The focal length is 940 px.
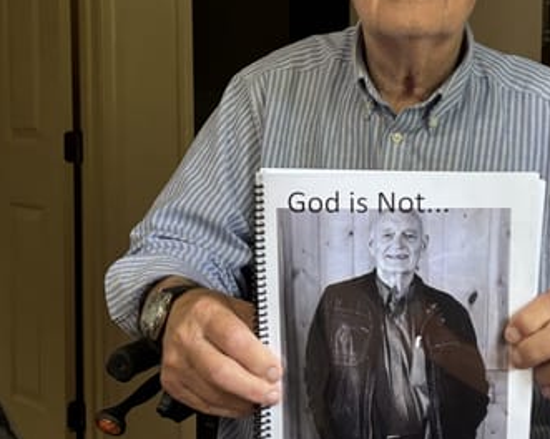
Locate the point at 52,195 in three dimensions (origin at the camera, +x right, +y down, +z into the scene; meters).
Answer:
(-0.63, -0.07, 2.63)

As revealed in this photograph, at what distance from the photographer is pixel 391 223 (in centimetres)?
84

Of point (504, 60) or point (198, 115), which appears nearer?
point (504, 60)

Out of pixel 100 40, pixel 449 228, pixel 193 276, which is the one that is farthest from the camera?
pixel 100 40

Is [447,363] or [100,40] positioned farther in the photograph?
[100,40]

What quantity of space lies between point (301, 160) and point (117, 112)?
1495mm

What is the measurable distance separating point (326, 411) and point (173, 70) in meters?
1.89

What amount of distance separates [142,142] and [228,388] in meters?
1.79

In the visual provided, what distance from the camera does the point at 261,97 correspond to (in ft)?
3.85

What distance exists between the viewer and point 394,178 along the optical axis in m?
0.83

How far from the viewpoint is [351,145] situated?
1.12 meters

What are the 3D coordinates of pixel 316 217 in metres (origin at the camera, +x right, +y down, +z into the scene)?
(0.04, 0.00, 0.85)

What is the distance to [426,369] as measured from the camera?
857 mm

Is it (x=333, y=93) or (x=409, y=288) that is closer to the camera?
(x=409, y=288)

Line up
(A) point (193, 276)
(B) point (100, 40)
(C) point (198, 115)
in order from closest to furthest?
(A) point (193, 276) → (B) point (100, 40) → (C) point (198, 115)

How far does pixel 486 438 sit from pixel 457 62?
464 millimetres

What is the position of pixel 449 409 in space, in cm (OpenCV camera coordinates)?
(16, 17, 85)

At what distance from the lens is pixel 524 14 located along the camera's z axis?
3513mm

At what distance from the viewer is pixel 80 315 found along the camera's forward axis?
263cm

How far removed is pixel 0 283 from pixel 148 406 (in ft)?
2.17

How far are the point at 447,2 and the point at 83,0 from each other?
1646 mm

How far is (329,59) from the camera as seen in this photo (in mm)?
1180

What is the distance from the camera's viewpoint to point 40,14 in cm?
263
